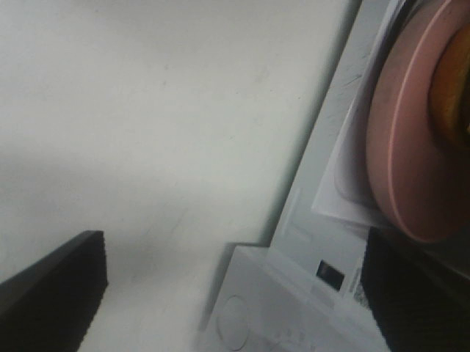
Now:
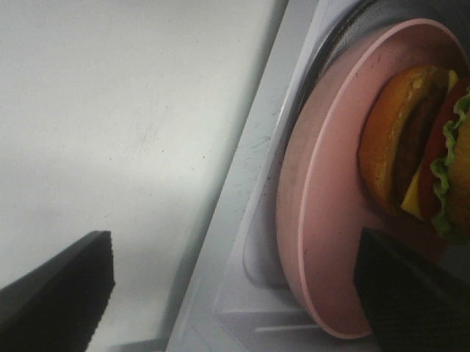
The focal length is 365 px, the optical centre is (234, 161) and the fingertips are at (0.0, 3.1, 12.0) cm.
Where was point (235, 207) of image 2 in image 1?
[329, 132]
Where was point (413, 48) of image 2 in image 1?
out of view
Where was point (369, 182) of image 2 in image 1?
[439, 113]
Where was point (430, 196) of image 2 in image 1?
out of view
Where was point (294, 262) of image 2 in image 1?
[382, 167]
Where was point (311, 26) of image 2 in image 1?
out of view
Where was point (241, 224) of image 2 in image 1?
[336, 144]
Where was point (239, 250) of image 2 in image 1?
[332, 166]
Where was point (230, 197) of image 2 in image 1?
[324, 126]
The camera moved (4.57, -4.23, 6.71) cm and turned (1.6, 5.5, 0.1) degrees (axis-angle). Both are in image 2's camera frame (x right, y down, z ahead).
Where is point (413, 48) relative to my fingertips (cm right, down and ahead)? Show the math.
Same point in image 1: out of view, so can't triangulate
Depth ≈ 25.7 cm
Right of the camera ≈ 12.4 cm
Down from the camera ≈ -7.9 cm
From the fingertips = (right, down, depth) − fingertips = (12.4, -7.9, 25.7) − (0.0, 3.1, 12.0) = (12.4, -11.0, 13.7) cm
Between the fingers? no
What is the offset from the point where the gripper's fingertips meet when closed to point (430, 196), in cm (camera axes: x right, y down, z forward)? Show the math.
Same point in image 1: out of view, so can't triangulate
Depth ≈ 21.5 cm
Right of the camera ≈ 11.4 cm
Down from the camera ≈ 2.0 cm
From the fingertips = (right, down, depth) − fingertips = (11.4, 2.0, 21.5) − (0.0, 3.1, 12.0) = (11.4, -1.1, 9.5) cm
Between the fingers? no
